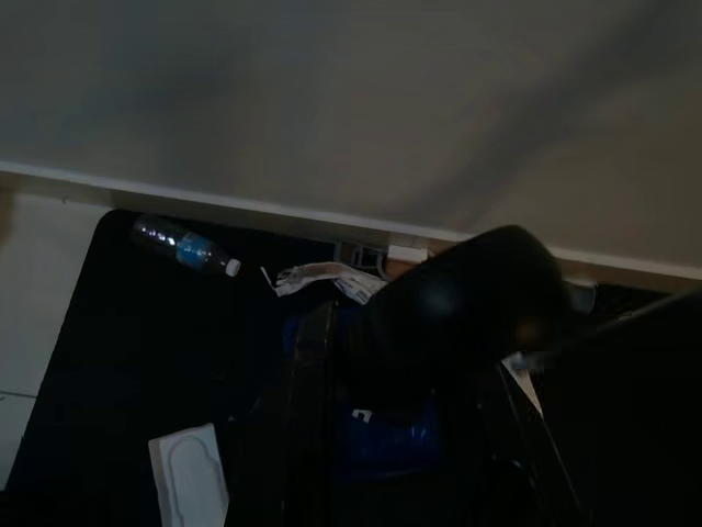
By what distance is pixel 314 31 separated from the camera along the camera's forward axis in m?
0.371

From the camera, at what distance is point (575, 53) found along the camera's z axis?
14.35 inches

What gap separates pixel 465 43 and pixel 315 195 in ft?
1.077

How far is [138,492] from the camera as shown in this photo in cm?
64.1

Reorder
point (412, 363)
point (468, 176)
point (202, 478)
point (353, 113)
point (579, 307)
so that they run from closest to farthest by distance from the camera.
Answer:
point (412, 363) < point (353, 113) < point (468, 176) < point (202, 478) < point (579, 307)

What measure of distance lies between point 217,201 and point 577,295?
61.9 centimetres

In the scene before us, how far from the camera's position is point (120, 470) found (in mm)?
646

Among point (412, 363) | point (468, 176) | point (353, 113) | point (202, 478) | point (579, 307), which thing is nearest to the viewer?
point (412, 363)

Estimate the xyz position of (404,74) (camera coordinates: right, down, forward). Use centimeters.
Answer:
(4.3, -17.3, 40.5)

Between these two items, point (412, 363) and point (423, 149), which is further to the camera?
point (423, 149)

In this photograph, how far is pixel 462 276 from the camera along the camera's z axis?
6.9 centimetres

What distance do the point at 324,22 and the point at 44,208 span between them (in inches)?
25.35

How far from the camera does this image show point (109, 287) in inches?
28.21

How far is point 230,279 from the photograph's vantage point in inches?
28.77

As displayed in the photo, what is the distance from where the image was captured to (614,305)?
2.541 ft

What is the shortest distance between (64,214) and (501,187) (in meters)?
0.705

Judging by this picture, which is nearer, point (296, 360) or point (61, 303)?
point (296, 360)

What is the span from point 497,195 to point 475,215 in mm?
65

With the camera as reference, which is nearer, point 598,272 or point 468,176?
point 468,176

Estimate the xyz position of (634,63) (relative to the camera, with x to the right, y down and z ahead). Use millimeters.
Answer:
(230, -167, 367)

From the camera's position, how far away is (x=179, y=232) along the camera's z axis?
708mm

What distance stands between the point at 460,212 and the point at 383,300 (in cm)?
58.3

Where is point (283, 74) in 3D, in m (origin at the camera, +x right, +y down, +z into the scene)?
(-0.069, -0.180, 0.421)
